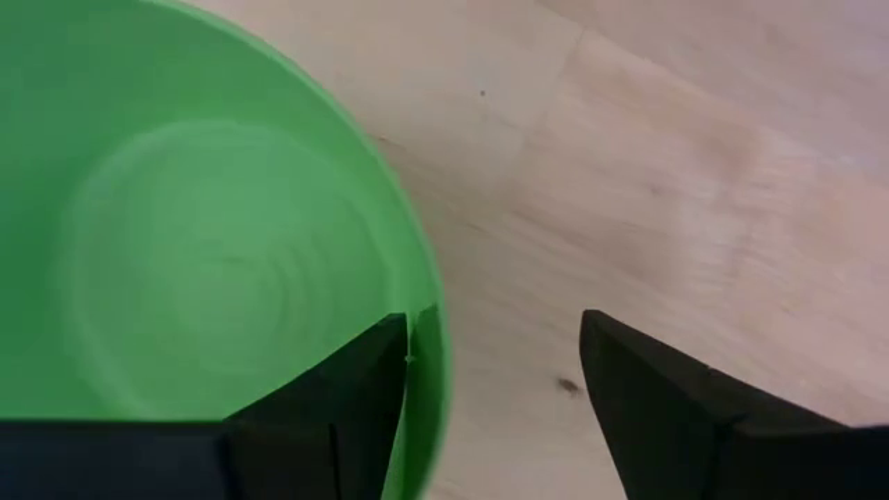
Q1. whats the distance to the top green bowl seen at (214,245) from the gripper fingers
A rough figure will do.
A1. The gap from the gripper tips to the top green bowl is around 7 cm.

